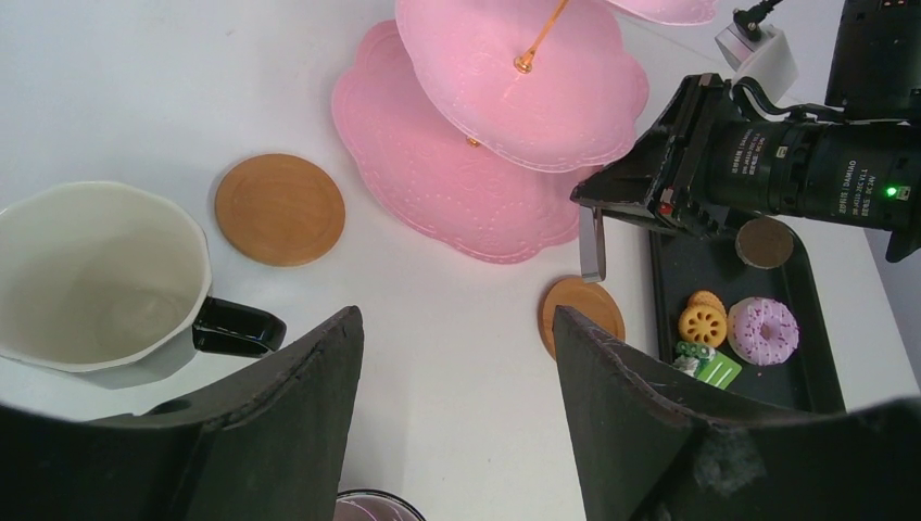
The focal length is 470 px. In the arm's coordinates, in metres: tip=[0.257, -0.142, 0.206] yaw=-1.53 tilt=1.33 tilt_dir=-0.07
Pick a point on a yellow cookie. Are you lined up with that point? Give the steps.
Yellow cookie: at (702, 322)
Spot straight below the gripper: (340, 399)
Offset right in the image ≈ 0.335 m
Offset up in the image ≈ 0.087 m
Image right, in the arm's axes = (cos(yaw), sin(yaw)) = (cos(-1.53), sin(-1.53)) = (0.041, -0.999)
Image up, in the arm's axes = (-sin(yaw), cos(yaw)) = (0.999, 0.041)
Move = offset right × image right + offset up × image up = 0.335 × (0.041, -0.999) + 0.087 × (0.999, 0.041) = (0.101, -0.331) m
Target = tip + move = (0.257, -0.142) + (0.101, -0.331) = (0.358, -0.473) m
Length of the move = √(0.101² + (-0.331)²) = 0.346 m
Lined up (within 0.02 m)? 0.346 ≥ 0.02, so no
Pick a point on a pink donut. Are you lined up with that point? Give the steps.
Pink donut: at (762, 322)
Spot straight below the gripper: (340, 399)
Offset right in the image ≈ 0.403 m
Offset up in the image ≈ 0.091 m
Image right, in the arm's axes = (cos(yaw), sin(yaw)) = (cos(-1.53), sin(-1.53)) = (0.041, -0.999)
Image up, in the arm's axes = (-sin(yaw), cos(yaw)) = (0.999, 0.041)
Move = offset right × image right + offset up × image up = 0.403 × (0.041, -0.999) + 0.091 × (0.999, 0.041) = (0.107, -0.399) m
Target = tip + move = (0.257, -0.142) + (0.107, -0.399) = (0.364, -0.541) m
Length of the move = √(0.107² + (-0.399)²) = 0.413 m
Lined up (within 0.02 m)? 0.413 ≥ 0.02, so no
